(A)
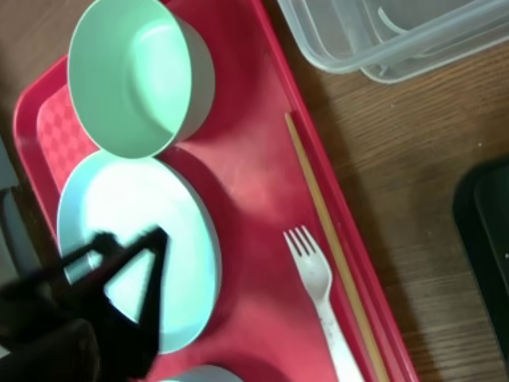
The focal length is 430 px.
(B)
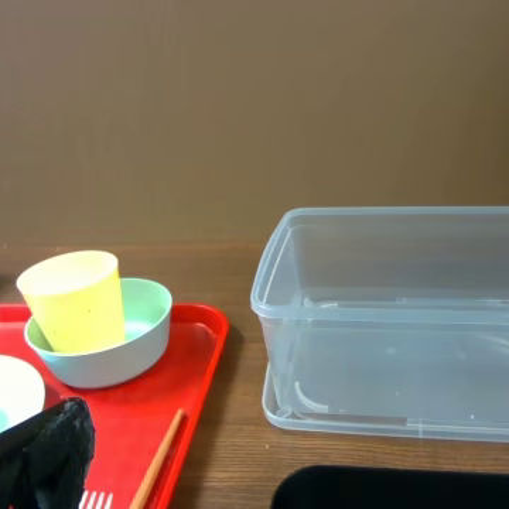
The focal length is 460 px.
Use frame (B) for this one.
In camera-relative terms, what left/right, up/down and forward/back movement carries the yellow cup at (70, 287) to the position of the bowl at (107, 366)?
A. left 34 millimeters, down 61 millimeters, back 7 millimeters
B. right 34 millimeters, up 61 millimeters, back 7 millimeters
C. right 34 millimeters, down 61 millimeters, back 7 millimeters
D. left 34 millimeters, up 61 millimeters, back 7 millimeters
C.
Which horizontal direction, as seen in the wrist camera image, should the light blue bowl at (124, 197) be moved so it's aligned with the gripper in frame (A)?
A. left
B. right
B.
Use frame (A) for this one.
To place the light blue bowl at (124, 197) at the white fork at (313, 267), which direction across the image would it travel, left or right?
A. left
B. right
B.
